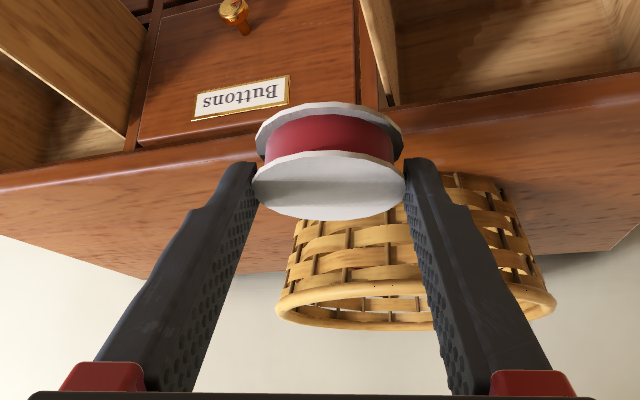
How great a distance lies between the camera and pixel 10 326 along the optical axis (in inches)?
23.52

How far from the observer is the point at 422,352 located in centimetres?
43.1

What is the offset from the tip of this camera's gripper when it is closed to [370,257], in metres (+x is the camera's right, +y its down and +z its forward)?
(0.023, 0.038, 0.061)

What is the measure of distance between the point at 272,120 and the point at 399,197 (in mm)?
54

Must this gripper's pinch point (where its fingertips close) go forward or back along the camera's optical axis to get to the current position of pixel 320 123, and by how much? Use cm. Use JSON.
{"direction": "back", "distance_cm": 2.6}

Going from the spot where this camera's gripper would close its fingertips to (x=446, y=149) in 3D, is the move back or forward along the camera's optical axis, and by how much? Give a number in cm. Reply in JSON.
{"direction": "forward", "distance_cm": 6.1}

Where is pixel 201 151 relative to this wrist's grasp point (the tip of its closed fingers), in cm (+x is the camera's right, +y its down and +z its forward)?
(-7.2, -2.0, 8.1)

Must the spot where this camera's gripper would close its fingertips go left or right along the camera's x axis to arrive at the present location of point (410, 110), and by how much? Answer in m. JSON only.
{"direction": "right", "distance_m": 0.042}

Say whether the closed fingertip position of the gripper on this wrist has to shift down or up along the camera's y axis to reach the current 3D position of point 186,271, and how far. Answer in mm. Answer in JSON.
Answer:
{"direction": "down", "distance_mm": 25}

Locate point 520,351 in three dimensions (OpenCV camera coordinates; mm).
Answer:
(36, 27, 79)

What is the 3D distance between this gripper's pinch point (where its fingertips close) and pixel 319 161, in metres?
0.033

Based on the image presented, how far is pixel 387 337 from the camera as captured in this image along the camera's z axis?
1.465 ft

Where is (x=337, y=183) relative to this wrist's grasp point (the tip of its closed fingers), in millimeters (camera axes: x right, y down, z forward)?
(2, 2, -18)

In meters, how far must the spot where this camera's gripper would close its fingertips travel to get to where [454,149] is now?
0.092

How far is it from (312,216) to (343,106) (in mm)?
55

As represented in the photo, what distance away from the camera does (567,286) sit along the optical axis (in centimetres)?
41.5

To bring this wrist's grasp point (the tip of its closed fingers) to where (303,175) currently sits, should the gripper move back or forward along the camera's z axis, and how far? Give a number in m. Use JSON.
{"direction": "back", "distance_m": 0.023}

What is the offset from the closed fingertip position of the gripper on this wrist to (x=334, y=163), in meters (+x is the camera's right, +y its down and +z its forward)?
(0.001, -0.004, -0.031)

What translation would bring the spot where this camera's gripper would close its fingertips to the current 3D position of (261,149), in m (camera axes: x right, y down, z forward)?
(-0.026, -0.011, -0.003)

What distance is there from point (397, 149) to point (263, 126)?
0.051 m
